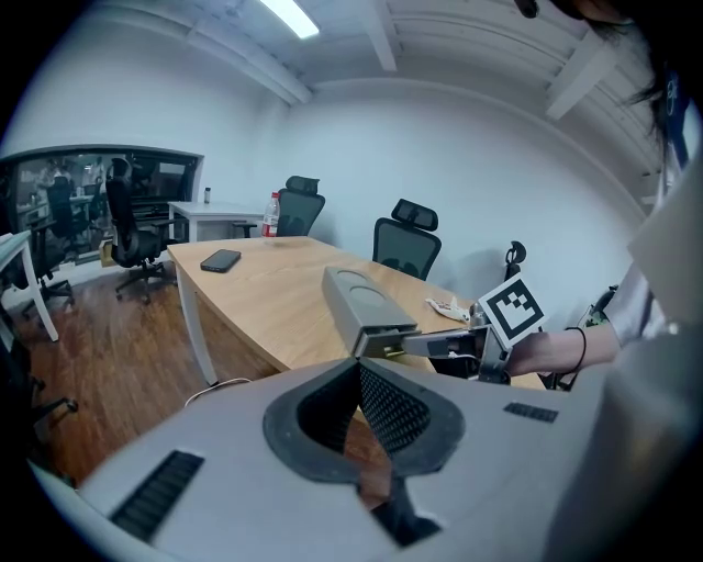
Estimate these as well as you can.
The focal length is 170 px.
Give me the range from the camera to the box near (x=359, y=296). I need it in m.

0.322 metres

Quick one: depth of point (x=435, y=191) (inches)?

53.9 inches

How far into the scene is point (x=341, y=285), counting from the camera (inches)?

13.5 inches

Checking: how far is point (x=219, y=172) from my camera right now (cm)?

163.0 centimetres

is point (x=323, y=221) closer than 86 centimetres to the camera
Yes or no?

No

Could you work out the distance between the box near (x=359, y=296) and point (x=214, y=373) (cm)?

93.8 centimetres

